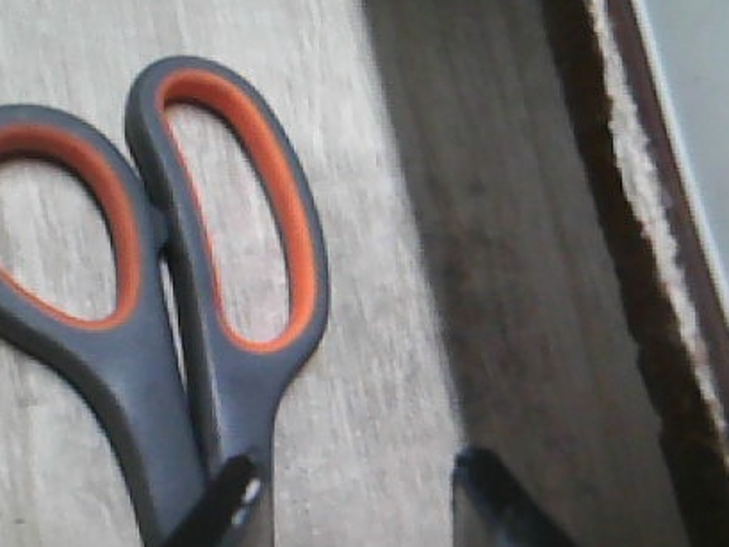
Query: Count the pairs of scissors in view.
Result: One pair
Query: closest to cam between point (159, 61) and point (633, 75)? Reply in plain English.
Result: The nearer to the camera, of point (159, 61) and point (633, 75), is point (633, 75).
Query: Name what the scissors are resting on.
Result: A pale, streaky surface
Query: Along the camera's optical axis, how much farther is the spot at (385, 100) than the scissors at (145, 287)? Reply in plain English.
Result: In this image, the spot at (385, 100) is behind the scissors at (145, 287) by roughly 0.055 meters.
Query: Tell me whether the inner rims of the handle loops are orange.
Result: Yes, the inner rims of the loops are orange.
Query: depth from camera for point (387, 72)
Reply in plain English.
Result: The camera is separated from point (387, 72) by 0.235 meters.
